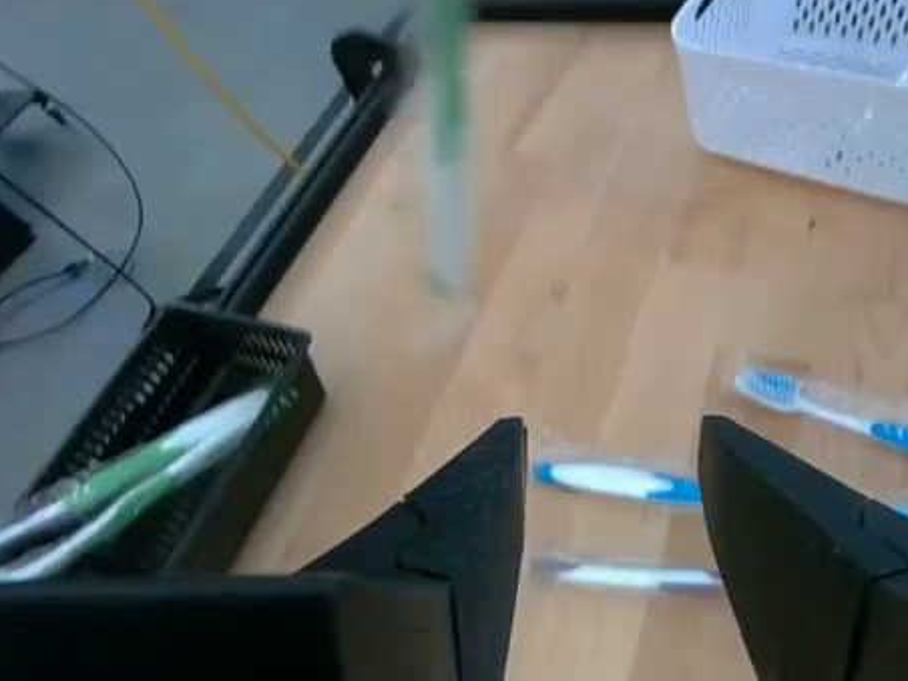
- In this wrist-cam shot, is the black basket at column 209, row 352 on the left or the right side of the fingers? Reply in plain English.
- To line up with the black basket, the gripper must shift left.
- By how much should the gripper move forward to bring its tips level with the black basket? Reply in plain English.
- The along-axis distance from the fingertips to the black basket works out to 10.8 inches.
